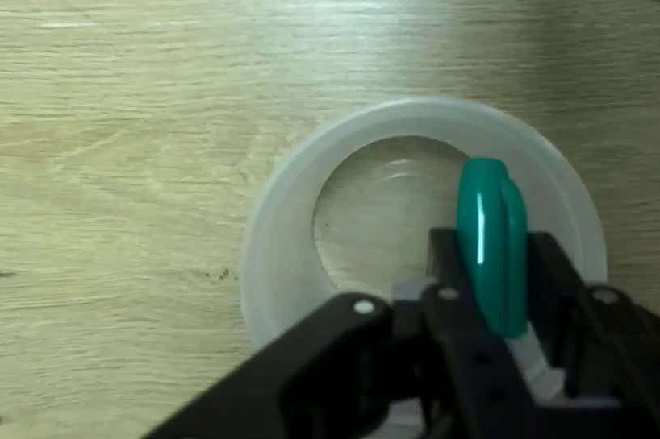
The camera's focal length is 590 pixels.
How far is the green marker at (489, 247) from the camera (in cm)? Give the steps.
Physical size: about 1.8 cm
Edges: (461, 248), (526, 247)
Apparent size = sqrt((526 - 461)^2 + (248 - 247)^2) = 65 px
Distance from the camera = focal length * physical size / apparent size = 590 * 1.8 / 65 = 16.3 cm
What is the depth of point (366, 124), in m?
0.206
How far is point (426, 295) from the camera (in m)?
0.127
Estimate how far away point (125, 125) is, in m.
0.267
